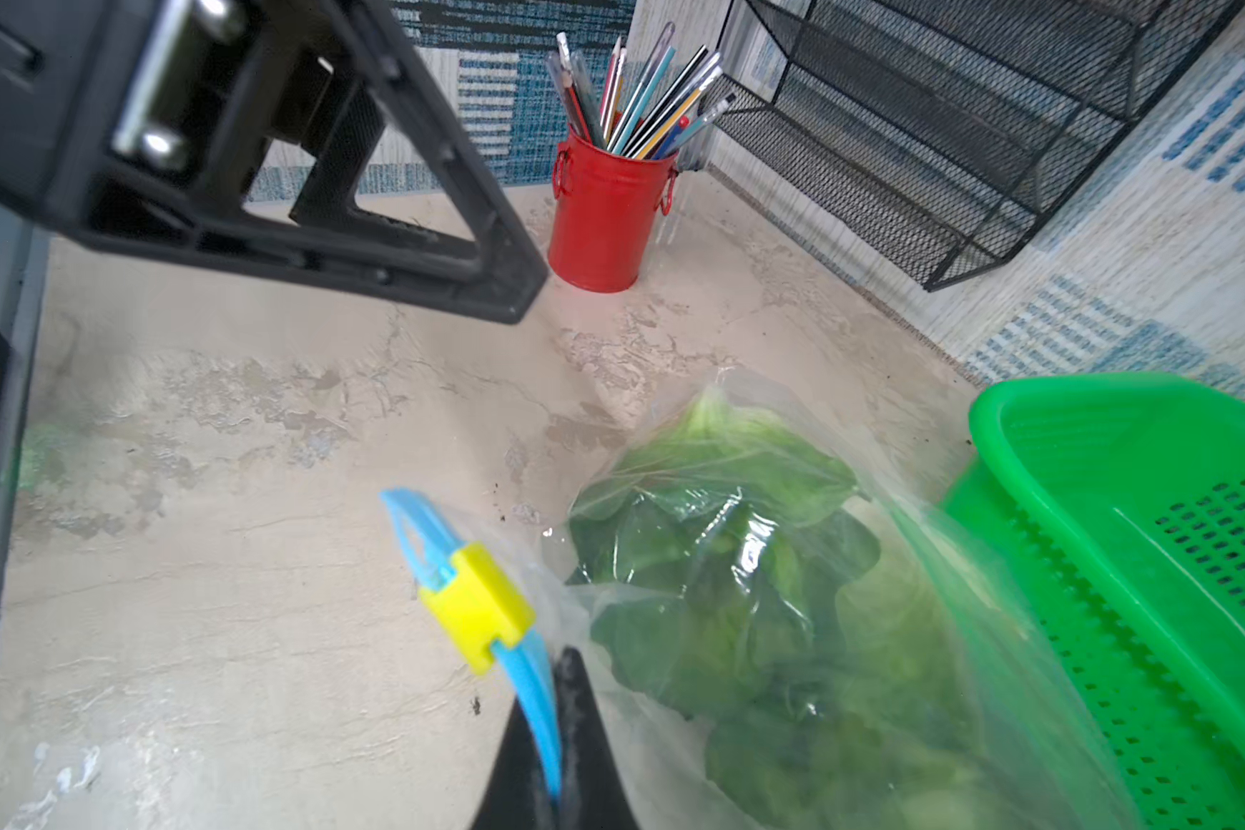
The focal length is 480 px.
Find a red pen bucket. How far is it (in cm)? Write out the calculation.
Position in the image: (610, 189)
Endpoints: (589, 290), (619, 157)
Apparent size = √((619 - 589)² + (290 - 157)²) = 136 px
Physical size ≈ 11.0 cm
Distance from the camera = focal length × physical size / apparent size = 480 × 11.0 / 136 = 38.8 cm
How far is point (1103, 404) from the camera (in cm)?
32.7
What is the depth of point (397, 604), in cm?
25.1
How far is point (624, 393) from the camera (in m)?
0.378
